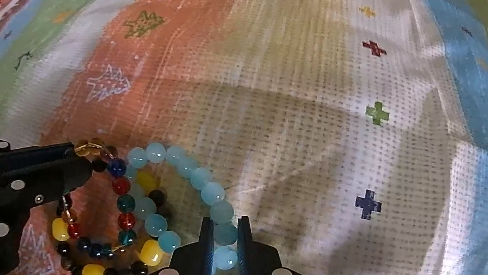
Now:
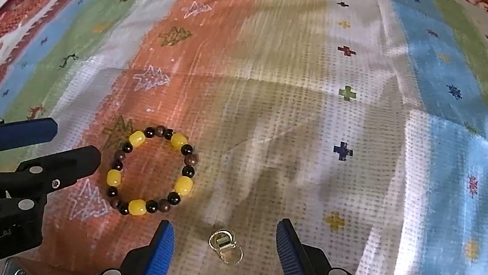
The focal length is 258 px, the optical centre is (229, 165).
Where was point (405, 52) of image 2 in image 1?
[442, 55]
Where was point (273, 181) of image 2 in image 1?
hidden
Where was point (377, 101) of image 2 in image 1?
[416, 125]
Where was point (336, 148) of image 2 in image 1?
[359, 200]
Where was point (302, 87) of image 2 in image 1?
[314, 102]
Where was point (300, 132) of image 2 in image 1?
[310, 177]
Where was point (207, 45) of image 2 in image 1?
[182, 36]
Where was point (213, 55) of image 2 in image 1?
[189, 50]
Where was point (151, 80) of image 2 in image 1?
[107, 87]
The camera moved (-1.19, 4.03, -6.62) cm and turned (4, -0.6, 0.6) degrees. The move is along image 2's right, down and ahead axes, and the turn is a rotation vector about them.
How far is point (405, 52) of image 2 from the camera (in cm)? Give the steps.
In image 1: (442, 55)
Lens distortion: too large to triangulate
Depth ≈ 22.5 cm
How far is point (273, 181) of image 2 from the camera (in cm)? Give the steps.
In image 1: hidden, so can't triangulate
Depth ≈ 18.4 cm
